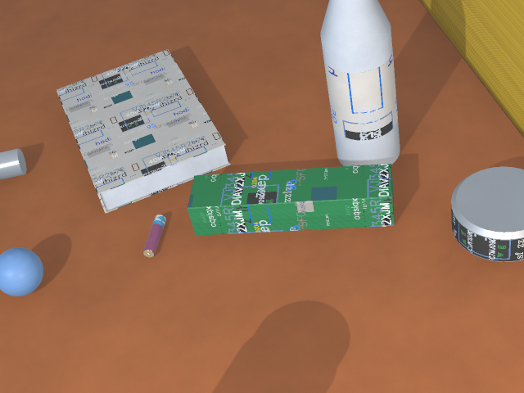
Q1. Depth reading at the book @ (x=141, y=130)? Roughly is fine. Say it as you would aloud.
A1. eight hundred ninety-eight millimetres

Q2. What's the depth of the ball @ (x=20, y=272) in this frame? Roughly is fine. Say it as you would aloud.
A2. seven hundred sixty-nine millimetres

Q3. The battery @ (x=154, y=236) — depth? Roughly is fine. Say it as you would aloud.
A3. eight hundred ten millimetres

Q4. Give me the depth of the box @ (x=292, y=200). Roughly is fine. Say it as you would aloud.
A4. seven hundred seventy-seven millimetres

